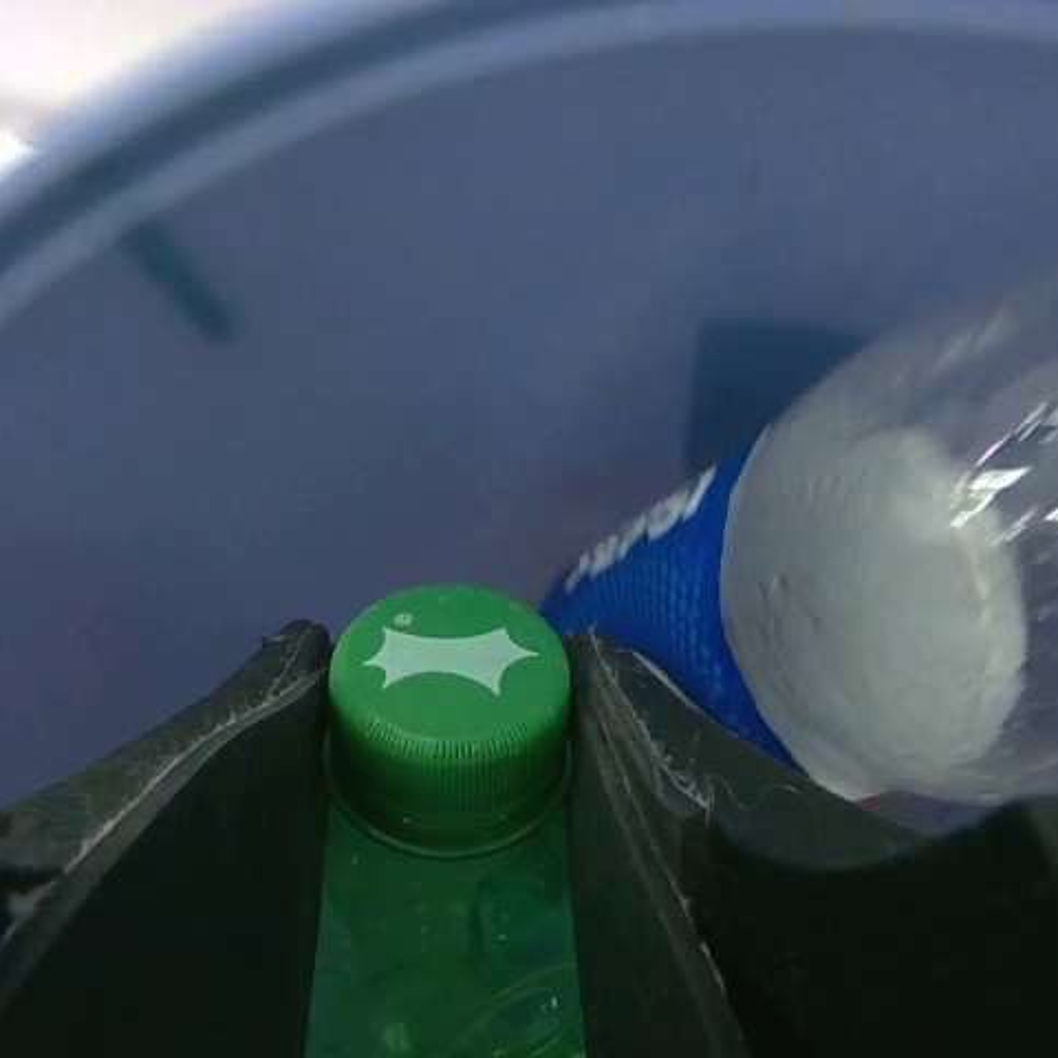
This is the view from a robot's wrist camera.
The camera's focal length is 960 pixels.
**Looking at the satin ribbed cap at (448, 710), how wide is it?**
2.7cm.

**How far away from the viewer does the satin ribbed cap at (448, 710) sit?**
10.9cm.

